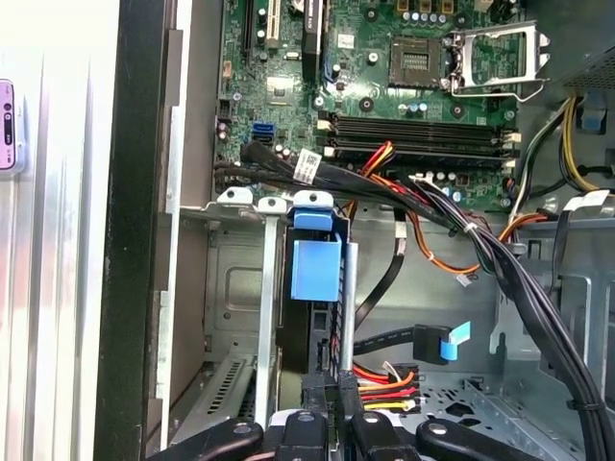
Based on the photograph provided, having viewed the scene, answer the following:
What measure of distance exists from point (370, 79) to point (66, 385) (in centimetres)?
36.1

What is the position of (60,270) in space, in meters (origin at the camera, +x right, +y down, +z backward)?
(-0.208, 0.030, -0.320)

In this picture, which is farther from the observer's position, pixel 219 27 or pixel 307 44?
pixel 219 27

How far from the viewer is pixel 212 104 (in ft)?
0.961

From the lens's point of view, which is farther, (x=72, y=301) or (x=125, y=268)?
(x=72, y=301)

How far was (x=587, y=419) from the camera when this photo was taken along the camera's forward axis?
0.627 feet

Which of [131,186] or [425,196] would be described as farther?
[425,196]

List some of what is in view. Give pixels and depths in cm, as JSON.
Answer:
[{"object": "disk", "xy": [314, 274], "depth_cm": 16.7}]

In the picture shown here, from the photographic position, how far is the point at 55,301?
320 millimetres

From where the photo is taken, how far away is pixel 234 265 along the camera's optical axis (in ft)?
1.046

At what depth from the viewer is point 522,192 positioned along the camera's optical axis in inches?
11.84

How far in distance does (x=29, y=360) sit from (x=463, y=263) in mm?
378

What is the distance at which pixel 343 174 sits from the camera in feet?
0.766

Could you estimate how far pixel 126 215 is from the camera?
0.489ft

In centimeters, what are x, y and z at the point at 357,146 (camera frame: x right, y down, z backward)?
(4.0, -6.8, -29.4)

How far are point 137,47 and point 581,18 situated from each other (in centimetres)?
28.1

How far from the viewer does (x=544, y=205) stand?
319 mm

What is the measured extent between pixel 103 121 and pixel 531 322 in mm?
346
